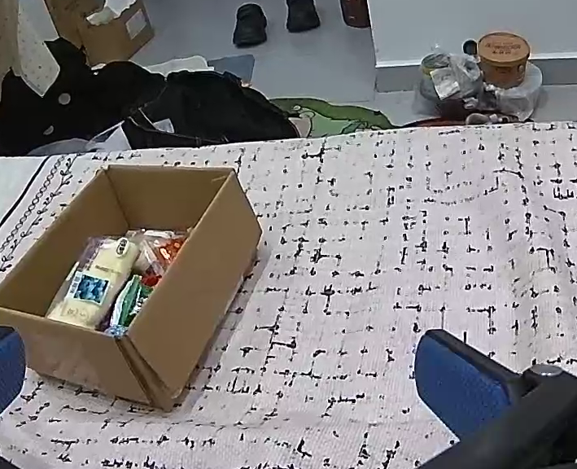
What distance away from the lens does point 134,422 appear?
1.436ft

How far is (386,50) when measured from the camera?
1582mm

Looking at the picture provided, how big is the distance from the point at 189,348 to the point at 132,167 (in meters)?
0.205

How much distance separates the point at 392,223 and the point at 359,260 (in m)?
0.054

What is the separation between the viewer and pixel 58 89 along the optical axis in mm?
1607

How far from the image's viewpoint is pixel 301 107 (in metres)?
1.661

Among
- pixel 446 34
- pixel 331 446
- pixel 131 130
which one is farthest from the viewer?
pixel 446 34

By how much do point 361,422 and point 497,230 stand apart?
8.52 inches

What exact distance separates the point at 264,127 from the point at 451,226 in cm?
91.9

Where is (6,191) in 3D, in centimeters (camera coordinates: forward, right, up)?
(78.4, -39.3, 5.6)

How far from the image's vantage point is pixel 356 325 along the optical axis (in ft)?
1.646

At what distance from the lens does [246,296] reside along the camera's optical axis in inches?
21.84

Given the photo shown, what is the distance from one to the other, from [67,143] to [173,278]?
4.184ft

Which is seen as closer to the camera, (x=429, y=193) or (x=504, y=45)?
(x=429, y=193)

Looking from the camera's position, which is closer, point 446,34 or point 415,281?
point 415,281

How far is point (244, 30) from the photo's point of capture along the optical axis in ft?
6.521

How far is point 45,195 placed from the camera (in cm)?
75.2

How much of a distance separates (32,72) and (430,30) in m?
1.008

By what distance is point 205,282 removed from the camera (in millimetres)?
491

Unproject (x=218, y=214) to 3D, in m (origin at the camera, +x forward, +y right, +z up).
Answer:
(0.508, -0.058, 0.017)

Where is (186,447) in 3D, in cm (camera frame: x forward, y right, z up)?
(39.7, -6.7, -14.7)

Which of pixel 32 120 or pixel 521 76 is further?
pixel 32 120

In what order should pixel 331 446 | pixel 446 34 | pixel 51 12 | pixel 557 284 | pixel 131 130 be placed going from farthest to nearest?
pixel 51 12 > pixel 446 34 > pixel 131 130 > pixel 557 284 > pixel 331 446
